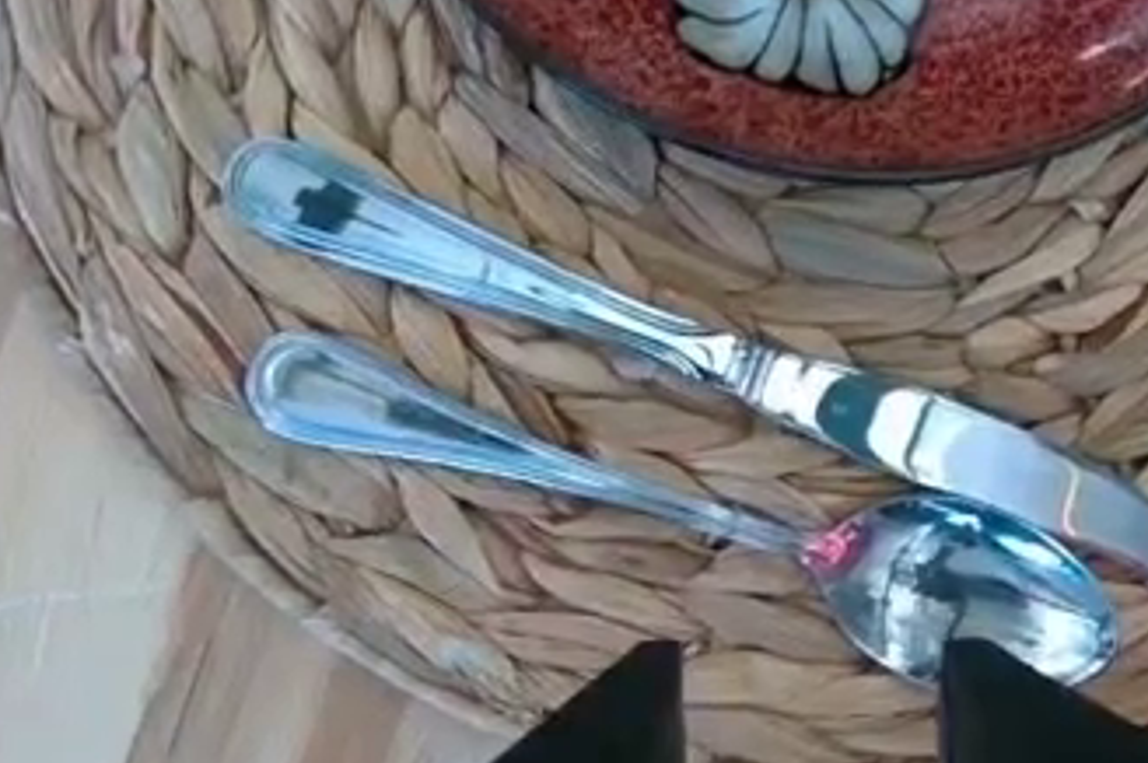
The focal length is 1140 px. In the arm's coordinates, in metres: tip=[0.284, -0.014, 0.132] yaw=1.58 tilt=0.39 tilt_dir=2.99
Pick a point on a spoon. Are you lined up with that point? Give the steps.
Spoon: at (932, 568)
Going straight down, the gripper lands at: (718, 618)
Offset right in the image ~ 0.039 m
Offset up in the image ~ 0.011 m
Image right, in the arm's axes = (cos(yaw), sin(yaw)) = (cos(1.58), sin(1.58)) = (-0.009, 1.000)
Image up, in the arm's axes = (-sin(yaw), cos(yaw)) = (-1.000, -0.009)
Move = offset right * image right + offset up * image up = 0.039 * (-0.009, 1.000) + 0.011 * (-1.000, -0.009) = (-0.011, 0.039) m
New position = tip + move = (0.284, -0.014) + (-0.011, 0.039) = (0.273, 0.025) m
Length of the move = sqrt((-0.011)**2 + 0.039**2) = 0.041 m
Lined up (within 0.02 m)? 0.041 >= 0.02, so no
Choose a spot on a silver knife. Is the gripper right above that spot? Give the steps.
Silver knife: at (309, 201)
Going straight down, the gripper lands at: (718, 618)
Offset right in the image ~ -0.082 m
Offset up in the image ~ 0.083 m
Image right, in the arm's axes = (cos(yaw), sin(yaw)) = (cos(1.58), sin(1.58)) = (-0.009, 1.000)
Image up, in the arm's axes = (-sin(yaw), cos(yaw)) = (-1.000, -0.009)
Move = offset right * image right + offset up * image up = -0.082 * (-0.009, 1.000) + 0.083 * (-1.000, -0.009) = (-0.082, -0.083) m
New position = tip + move = (0.284, -0.014) + (-0.082, -0.083) = (0.202, -0.097) m
Length of the move = sqrt((-0.082)**2 + (-0.083)**2) = 0.117 m
Lined up (within 0.02 m)? 0.117 >= 0.02, so no
